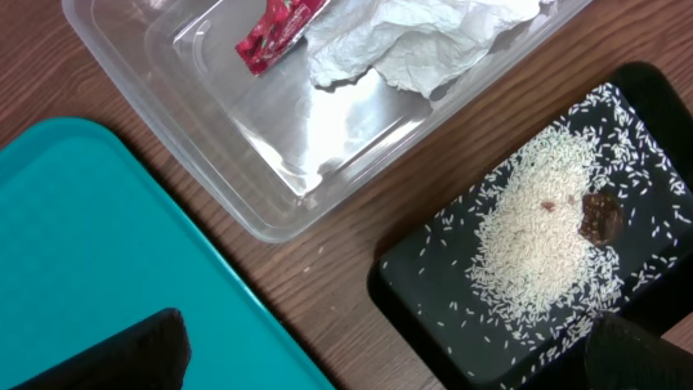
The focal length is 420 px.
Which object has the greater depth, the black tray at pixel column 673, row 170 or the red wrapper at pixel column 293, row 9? The black tray
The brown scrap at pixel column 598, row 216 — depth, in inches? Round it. ~13 inches
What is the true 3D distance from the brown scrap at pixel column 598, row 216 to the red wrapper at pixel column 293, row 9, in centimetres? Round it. ~28 centimetres
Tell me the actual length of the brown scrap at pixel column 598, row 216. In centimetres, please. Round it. ~5 centimetres
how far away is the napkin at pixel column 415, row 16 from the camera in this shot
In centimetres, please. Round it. ~27 centimetres
